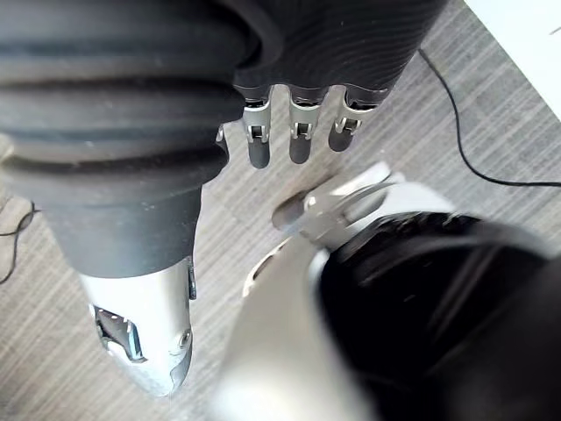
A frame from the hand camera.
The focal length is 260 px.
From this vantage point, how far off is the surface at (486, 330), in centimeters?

About 10.5 centimeters

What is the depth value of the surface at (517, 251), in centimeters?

About 13.5 centimeters

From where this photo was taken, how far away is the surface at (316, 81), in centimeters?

About 8.5 centimeters

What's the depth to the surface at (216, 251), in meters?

About 0.627 meters

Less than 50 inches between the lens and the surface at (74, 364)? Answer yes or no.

Yes

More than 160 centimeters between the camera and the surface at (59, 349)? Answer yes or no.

No

